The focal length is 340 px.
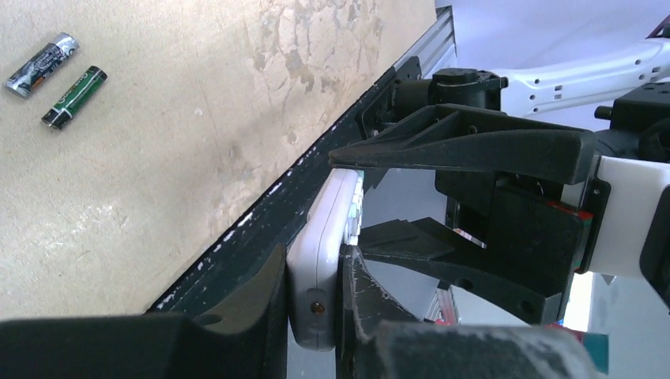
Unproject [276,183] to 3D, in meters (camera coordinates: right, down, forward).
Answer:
(-0.065, -0.009, 0.344)

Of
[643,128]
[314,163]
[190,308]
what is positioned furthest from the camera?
[314,163]

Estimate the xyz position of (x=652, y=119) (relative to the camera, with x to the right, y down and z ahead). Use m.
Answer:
(0.208, -0.049, 0.223)

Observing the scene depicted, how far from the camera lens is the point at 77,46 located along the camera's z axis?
0.627ft

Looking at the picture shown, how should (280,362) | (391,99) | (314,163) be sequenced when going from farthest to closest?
(391,99)
(314,163)
(280,362)

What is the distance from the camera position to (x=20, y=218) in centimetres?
18.6

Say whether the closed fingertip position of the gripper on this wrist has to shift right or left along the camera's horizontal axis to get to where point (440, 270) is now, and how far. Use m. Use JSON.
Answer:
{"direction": "right", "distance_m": 0.065}

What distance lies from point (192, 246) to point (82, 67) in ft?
0.47

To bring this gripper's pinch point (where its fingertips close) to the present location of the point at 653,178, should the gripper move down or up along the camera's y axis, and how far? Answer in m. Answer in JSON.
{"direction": "up", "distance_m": 0.030}

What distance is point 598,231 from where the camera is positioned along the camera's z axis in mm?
158

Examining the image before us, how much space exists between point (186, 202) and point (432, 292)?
0.63 metres

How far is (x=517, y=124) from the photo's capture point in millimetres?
161

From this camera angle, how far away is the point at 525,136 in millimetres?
148

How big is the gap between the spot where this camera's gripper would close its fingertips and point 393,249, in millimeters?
65

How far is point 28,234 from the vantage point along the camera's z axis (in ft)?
0.62

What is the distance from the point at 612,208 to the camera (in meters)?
0.15

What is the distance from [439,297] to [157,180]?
0.70m

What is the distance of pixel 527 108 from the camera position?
41.4 centimetres

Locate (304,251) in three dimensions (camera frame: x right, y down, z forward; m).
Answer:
(-0.012, 0.020, 0.114)

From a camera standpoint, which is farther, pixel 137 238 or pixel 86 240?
pixel 137 238

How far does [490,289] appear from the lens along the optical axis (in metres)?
0.18

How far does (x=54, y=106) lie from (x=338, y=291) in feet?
0.64

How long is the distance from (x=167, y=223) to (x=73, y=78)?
0.361 ft

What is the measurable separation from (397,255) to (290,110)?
211mm

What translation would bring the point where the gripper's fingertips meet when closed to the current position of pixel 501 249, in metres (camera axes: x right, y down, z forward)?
(0.099, 0.008, 0.043)

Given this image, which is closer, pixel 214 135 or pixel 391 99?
pixel 214 135
